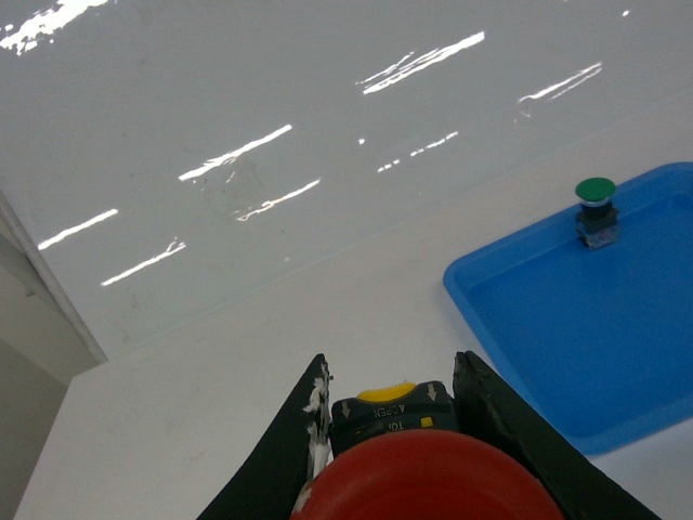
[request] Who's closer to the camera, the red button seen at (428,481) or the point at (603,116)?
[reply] It's the red button seen at (428,481).
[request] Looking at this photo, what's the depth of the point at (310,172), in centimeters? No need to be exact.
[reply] Maybe 66 cm.
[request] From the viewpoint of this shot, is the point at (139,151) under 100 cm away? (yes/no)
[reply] yes
